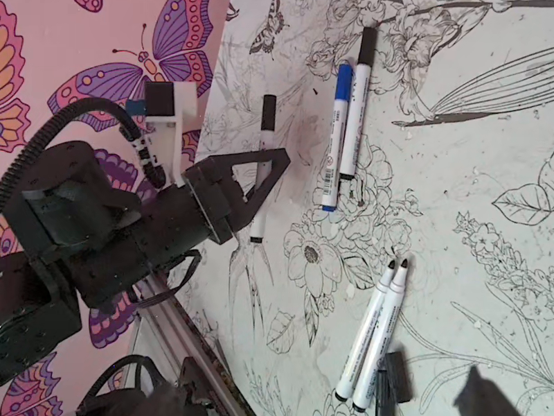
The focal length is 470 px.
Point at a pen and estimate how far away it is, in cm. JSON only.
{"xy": [385, 281], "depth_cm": 38.6}
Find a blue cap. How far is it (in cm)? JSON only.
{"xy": [343, 71], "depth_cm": 46.3}
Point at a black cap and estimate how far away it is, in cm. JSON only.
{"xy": [371, 33], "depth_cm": 44.6}
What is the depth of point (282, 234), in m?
0.52
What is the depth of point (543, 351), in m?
0.29
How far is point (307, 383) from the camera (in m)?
0.46
